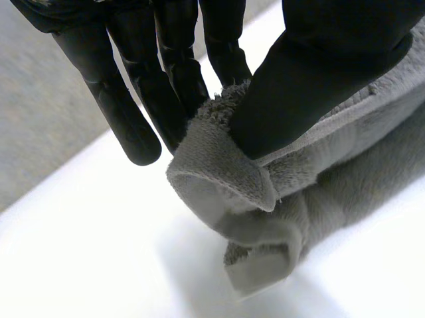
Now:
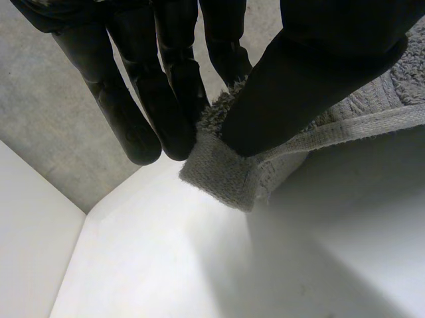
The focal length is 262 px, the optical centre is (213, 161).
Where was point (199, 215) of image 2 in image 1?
[113, 247]
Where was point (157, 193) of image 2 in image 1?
[64, 216]
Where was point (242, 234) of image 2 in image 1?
[158, 269]
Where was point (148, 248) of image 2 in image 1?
[57, 288]
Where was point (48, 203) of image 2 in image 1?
out of view
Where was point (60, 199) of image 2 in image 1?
out of view
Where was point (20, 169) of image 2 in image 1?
out of view
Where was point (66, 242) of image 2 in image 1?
out of view
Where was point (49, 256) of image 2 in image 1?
out of view
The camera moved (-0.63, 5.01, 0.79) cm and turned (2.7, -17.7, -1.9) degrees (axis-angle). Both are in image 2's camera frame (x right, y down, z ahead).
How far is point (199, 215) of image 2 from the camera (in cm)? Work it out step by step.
Match in image 1: (113, 247)
Lens distortion: small
With the camera's turn undone = (113, 247) rotated by (-2.7, 17.7, 1.9) degrees = (195, 253)
Disparity in y = 253 − 215 = 38 px
Pixels from centre = 253 − 161 = 92 px
Depth = (focal length × move down − pixels from centre × move ahead) / disparity = (262 × 5.01 − 92 × 0.79) / 38 = (1312.62 − 72.68) / 38 = 1239.94 / 38 = 32.6 cm
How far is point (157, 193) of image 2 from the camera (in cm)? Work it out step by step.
Match in image 1: (64, 216)
Lens distortion: small
With the camera's turn undone = (64, 216) rotated by (-2.7, 17.7, 1.9) degrees = (155, 219)
Disparity in y = 219 − 193 = 26 px
Pixels from centre = 219 − 161 = 58 px
Depth = (focal length × move down − pixels from centre × move ahead) / disparity = (262 × 5.01 − 58 × 0.79) / 26 = (1312.62 − 45.82) / 26 = 1266.8 / 26 = 48.7 cm
